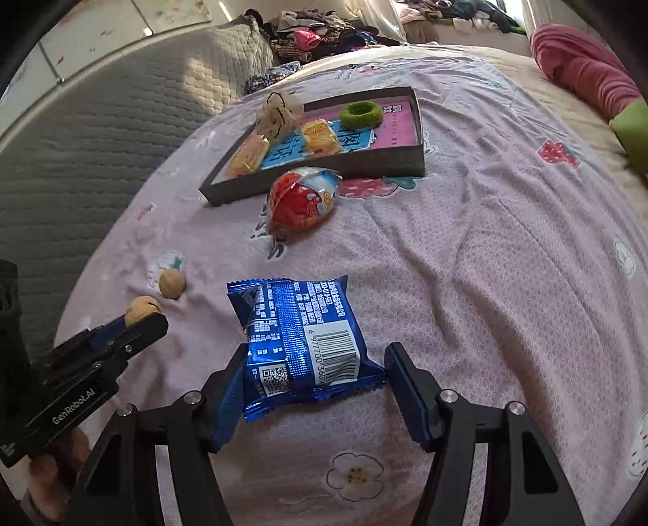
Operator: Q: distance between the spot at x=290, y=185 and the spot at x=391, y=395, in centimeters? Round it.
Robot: 16 cm
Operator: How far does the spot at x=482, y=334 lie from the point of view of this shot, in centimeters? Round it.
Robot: 12 cm
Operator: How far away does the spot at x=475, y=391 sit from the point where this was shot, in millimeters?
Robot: 102 mm
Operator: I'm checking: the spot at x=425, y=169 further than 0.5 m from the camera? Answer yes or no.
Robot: no
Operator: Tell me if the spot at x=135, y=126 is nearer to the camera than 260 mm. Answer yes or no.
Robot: no
